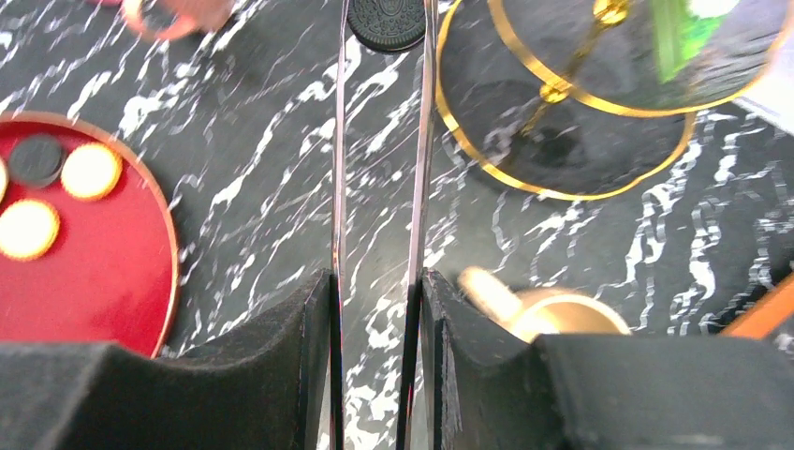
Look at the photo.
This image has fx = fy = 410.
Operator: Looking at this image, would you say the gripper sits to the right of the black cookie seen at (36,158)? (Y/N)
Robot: Y
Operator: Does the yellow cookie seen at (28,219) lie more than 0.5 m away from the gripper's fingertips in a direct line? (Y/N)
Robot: N
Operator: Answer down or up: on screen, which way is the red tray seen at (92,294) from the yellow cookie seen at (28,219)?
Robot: down
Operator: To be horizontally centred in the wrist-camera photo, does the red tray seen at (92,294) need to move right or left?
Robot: right
